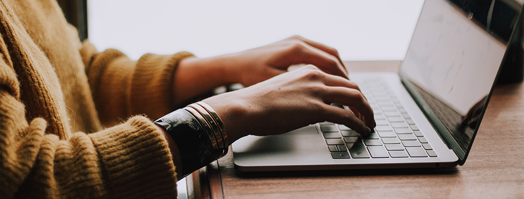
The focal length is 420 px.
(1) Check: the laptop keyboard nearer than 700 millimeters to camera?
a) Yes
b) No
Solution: a
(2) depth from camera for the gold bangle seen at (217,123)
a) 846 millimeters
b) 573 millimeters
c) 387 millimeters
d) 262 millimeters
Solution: c
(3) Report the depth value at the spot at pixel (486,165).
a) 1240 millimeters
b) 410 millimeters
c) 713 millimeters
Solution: b
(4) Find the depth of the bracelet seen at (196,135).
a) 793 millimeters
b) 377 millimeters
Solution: b
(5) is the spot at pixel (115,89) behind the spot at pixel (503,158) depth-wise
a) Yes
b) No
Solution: a
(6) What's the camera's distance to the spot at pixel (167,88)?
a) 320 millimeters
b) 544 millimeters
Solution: b
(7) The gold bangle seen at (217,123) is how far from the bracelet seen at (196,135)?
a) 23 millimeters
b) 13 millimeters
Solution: a
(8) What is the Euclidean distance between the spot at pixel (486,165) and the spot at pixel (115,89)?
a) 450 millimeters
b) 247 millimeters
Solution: a
